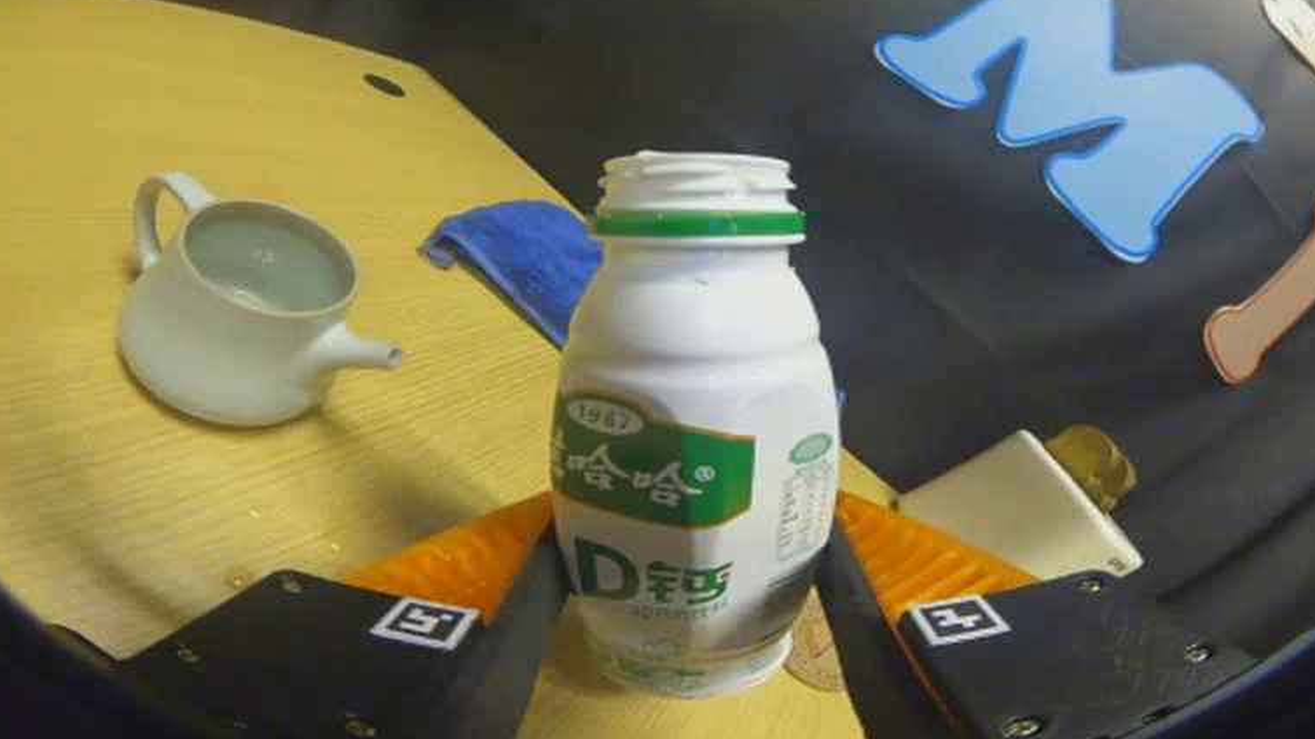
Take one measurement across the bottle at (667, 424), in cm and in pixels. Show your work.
Real size ≈ 5.4 cm
Endpoints: (554, 424), (837, 424)
Size in pixels = 837 - 554 = 283 px
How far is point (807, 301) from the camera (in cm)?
9.9
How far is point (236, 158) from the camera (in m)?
0.227
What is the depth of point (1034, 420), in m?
0.420
